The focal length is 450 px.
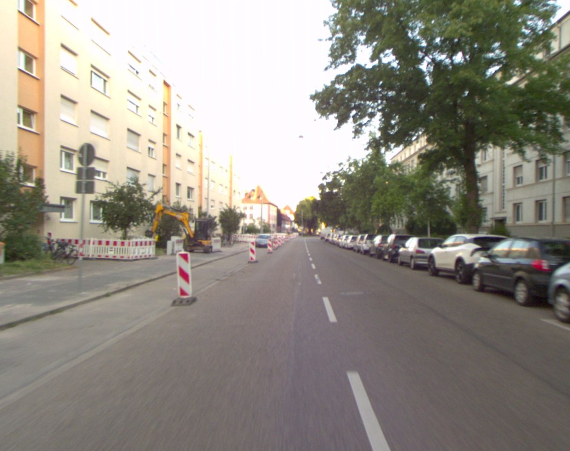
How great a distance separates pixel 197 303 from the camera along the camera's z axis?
11118 millimetres

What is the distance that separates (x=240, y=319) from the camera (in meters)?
8.93

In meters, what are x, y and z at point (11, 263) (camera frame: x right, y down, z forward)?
(-10.29, 1.43, 16.75)

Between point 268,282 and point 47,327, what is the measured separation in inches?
325

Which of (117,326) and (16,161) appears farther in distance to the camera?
(16,161)

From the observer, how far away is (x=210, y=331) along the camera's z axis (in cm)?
787

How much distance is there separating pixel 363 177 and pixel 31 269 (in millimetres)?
36648

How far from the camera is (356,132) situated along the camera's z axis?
903 inches

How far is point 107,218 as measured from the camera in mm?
25568

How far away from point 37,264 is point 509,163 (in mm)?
36203

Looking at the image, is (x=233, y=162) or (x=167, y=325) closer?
(x=167, y=325)

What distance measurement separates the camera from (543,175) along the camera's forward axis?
111 ft

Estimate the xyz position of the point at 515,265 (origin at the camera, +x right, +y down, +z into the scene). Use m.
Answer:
(5.11, 0.89, 10.06)

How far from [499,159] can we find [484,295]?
3371cm

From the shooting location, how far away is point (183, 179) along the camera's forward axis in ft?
145

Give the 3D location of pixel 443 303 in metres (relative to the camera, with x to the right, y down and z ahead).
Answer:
(3.63, 1.80, 10.32)

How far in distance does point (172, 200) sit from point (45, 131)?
18397 millimetres

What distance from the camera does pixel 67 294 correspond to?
11.6 meters

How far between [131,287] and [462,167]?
1911cm

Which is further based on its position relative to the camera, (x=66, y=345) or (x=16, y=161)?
(x=16, y=161)

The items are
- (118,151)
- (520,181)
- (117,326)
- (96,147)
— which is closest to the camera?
(117,326)

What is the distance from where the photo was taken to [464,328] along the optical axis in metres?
7.71

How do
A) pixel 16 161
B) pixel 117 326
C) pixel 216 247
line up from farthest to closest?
pixel 216 247 > pixel 16 161 > pixel 117 326
